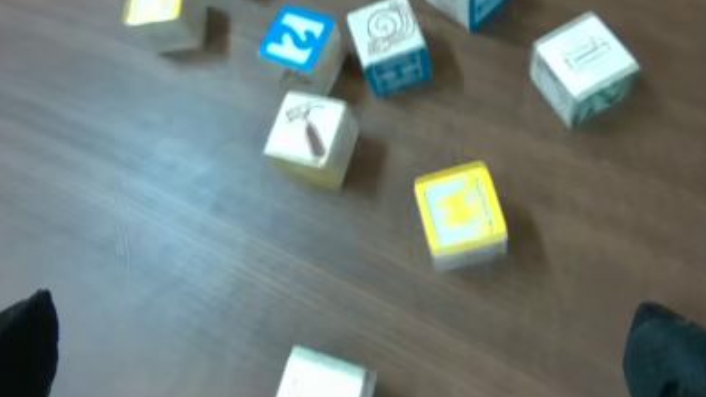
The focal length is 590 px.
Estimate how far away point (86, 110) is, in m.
0.324
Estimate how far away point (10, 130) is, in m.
0.329
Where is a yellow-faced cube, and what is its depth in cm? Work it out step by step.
Pixel: (459, 204)
Endpoints: (425, 225), (499, 206)
Apparent size = √((499 - 425)² + (225 - 206)²) = 76 px
Actual size ≈ 2.9 cm
Distance = focal length × actual size / apparent size = 590 × 2.9 / 76 = 22.5 cm
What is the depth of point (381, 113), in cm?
28.7
